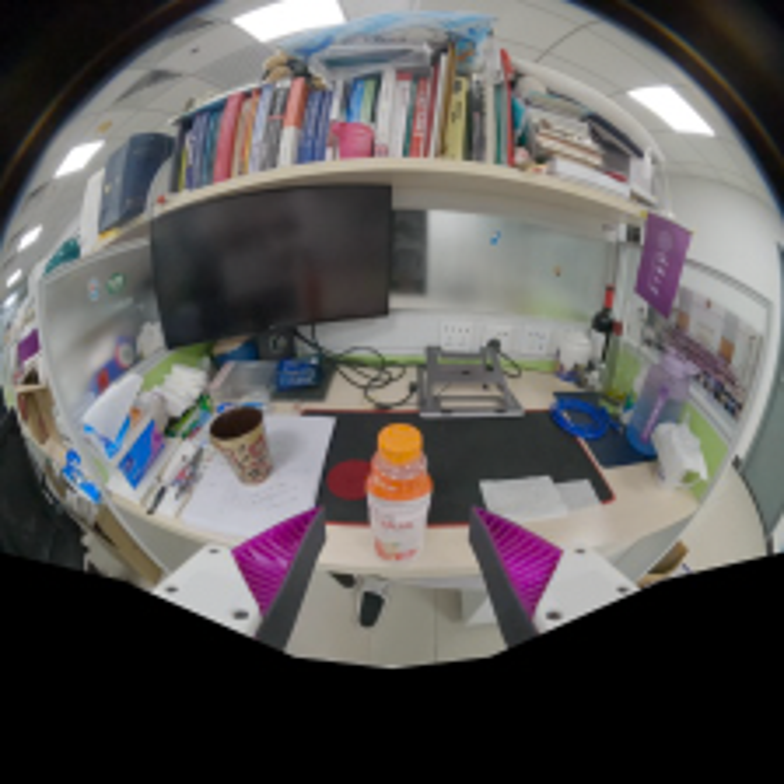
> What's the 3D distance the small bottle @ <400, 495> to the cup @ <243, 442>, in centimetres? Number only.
24.9
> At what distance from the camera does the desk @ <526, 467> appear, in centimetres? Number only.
49.4
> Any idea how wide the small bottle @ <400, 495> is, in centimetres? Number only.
6.2
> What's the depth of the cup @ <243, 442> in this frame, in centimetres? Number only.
39.0
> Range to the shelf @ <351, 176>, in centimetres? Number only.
46.7
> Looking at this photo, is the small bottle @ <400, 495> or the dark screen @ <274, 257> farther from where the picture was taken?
dark screen
